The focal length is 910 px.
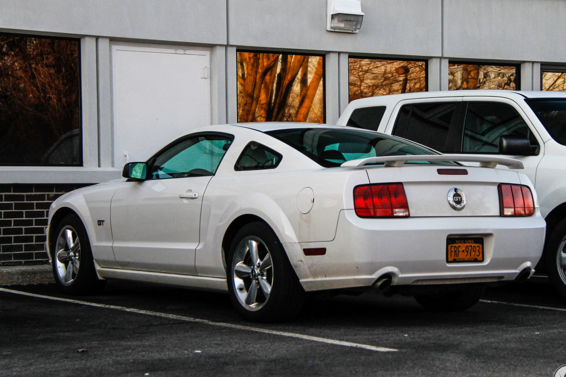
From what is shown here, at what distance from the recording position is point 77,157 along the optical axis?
11.5m

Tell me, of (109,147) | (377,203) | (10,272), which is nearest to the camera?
(377,203)

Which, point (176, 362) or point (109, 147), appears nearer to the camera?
point (176, 362)

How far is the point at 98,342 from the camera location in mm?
5677

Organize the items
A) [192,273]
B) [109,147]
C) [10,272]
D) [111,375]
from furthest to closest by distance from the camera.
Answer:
1. [109,147]
2. [10,272]
3. [192,273]
4. [111,375]

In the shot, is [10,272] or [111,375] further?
[10,272]

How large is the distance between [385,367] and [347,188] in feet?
4.64

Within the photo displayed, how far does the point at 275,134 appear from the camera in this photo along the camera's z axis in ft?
22.4

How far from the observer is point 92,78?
11519 millimetres

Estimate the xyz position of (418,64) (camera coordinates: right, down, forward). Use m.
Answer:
(2.11, -1.93, 14.04)

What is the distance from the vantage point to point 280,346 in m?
5.40

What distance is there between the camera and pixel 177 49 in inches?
482

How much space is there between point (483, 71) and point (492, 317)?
8.44 m

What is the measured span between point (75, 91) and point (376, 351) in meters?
7.46

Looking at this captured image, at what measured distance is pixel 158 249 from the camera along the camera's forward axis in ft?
23.8

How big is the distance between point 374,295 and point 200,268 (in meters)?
2.33

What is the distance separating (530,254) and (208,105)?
22.8ft

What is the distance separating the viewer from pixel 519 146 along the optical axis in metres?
7.66

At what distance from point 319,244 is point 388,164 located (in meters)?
0.70

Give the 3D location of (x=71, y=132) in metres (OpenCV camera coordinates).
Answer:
(-2.68, -0.72, 11.52)

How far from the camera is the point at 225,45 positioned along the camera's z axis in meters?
12.4

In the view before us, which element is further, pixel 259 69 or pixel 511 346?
pixel 259 69

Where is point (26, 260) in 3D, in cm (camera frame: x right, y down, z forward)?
(-310, 87, 1099)
